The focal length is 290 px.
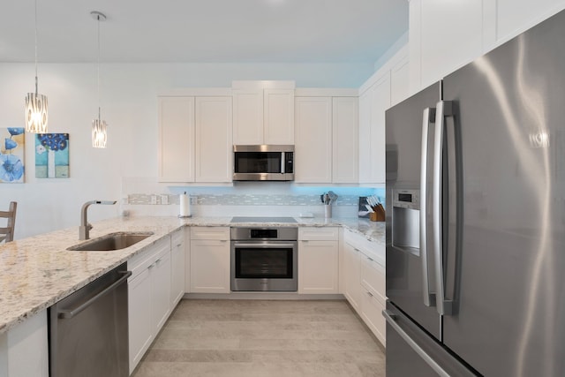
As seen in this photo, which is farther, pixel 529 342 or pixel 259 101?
pixel 259 101

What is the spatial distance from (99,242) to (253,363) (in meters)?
1.52

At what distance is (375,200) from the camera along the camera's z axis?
348 cm

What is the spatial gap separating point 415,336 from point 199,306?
2457 millimetres

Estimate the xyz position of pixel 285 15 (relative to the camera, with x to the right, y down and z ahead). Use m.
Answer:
(0.03, -1.62, 2.73)

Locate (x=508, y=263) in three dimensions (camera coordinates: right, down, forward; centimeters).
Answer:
(63, 21, 81)

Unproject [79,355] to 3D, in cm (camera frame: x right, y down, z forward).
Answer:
(-92, 75, 132)

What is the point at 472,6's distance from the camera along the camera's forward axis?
3.82ft

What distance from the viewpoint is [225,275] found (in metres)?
3.25

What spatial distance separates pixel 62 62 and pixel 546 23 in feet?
15.8

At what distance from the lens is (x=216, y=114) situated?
11.5 ft

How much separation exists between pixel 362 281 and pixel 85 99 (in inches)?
159

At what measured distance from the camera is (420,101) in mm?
1202

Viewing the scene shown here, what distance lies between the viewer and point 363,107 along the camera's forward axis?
3352 millimetres

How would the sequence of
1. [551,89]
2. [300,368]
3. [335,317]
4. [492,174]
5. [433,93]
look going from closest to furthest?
[551,89], [492,174], [433,93], [300,368], [335,317]

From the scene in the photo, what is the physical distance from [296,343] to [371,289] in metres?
0.77

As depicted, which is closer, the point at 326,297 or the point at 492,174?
the point at 492,174

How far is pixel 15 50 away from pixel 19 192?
1.75 m

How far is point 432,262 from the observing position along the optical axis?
109 cm

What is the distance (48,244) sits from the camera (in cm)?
198

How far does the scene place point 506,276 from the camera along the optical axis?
82cm

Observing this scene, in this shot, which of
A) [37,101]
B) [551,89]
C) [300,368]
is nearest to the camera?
[551,89]

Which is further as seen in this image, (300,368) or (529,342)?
(300,368)
